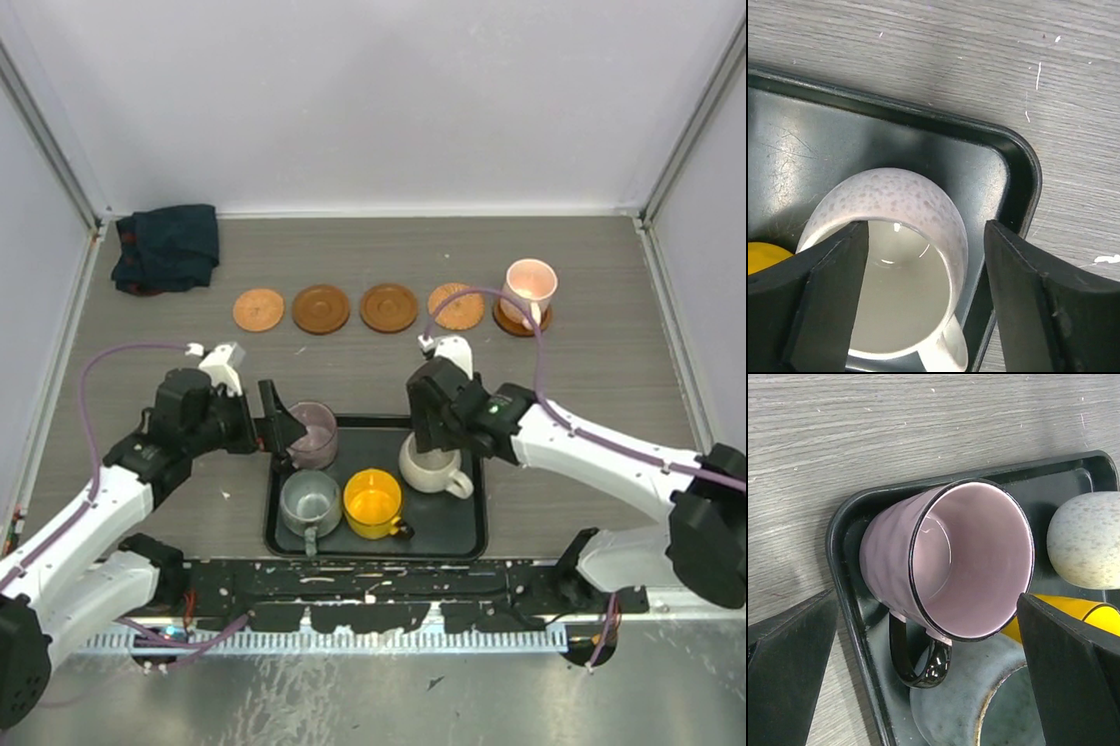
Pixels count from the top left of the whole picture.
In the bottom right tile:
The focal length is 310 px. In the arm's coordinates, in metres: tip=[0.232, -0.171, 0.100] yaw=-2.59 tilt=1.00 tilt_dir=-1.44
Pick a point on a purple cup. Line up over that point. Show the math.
Purple cup: at (970, 557)
Going straight down, the gripper lands at: (888, 589)
Error right in the picture: about 0.070 m
Error up in the picture: about 0.020 m
Picture right, in the arm's axes = (cos(yaw), sin(yaw)) = (cos(-2.59), sin(-2.59)) = (-0.852, -0.524)
Picture up, in the arm's axes = (-sin(yaw), cos(yaw)) = (0.524, -0.852)
Move = error right * picture right + error up * picture up = 0.070 * (-0.852, -0.524) + 0.020 * (0.524, -0.852) = (-0.049, -0.054) m
New position = tip + move = (0.232, -0.171) + (-0.049, -0.054) = (0.183, -0.225) m
Distance to move = sqrt((-0.049)^2 + (-0.054)^2) = 0.073 m
Lined up to begin with (within 0.02 m)? 0.073 >= 0.02, so no
